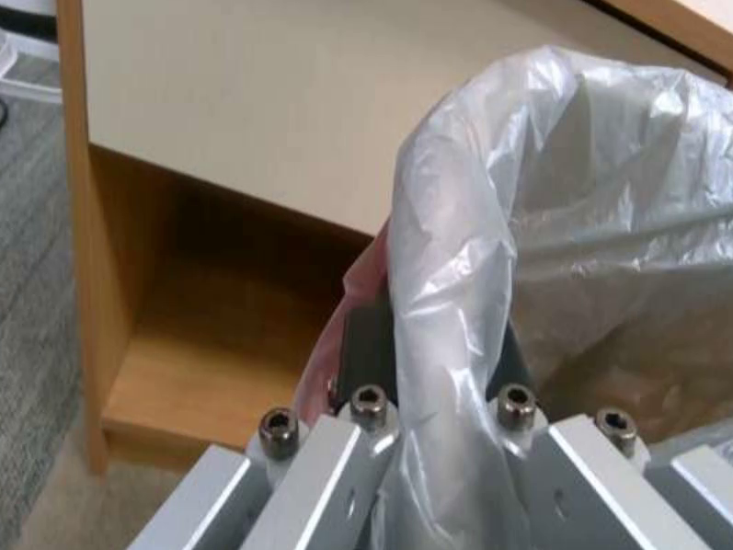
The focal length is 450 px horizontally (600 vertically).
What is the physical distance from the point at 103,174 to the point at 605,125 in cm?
30.4

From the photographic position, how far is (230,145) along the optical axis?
0.915ft

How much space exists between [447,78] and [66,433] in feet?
1.434

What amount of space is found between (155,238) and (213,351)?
107 mm

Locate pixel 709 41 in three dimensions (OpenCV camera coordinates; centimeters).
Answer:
(18.7, -9.5, 24.1)

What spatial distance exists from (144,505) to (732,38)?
52.0 centimetres

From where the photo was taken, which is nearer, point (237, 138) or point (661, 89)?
point (661, 89)

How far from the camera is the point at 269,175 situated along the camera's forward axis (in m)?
0.290

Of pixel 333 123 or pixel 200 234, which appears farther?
pixel 200 234

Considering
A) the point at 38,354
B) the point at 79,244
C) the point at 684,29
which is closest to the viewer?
the point at 684,29

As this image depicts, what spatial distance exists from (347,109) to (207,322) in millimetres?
297

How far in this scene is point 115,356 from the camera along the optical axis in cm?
40.4

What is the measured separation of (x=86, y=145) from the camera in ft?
0.898

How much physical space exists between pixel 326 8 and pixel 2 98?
2.364ft

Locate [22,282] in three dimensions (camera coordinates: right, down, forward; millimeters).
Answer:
(-402, 7, 528)

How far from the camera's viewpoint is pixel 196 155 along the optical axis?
282mm

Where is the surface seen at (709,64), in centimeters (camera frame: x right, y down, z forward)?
(19.8, -9.1, 25.5)

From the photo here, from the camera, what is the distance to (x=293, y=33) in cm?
24.7

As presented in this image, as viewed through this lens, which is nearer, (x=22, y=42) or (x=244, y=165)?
(x=244, y=165)

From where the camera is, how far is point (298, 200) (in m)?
0.299

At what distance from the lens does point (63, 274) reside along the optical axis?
1.820 feet

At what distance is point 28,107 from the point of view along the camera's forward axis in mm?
712

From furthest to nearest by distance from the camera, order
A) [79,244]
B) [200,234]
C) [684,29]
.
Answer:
[200,234] > [79,244] > [684,29]
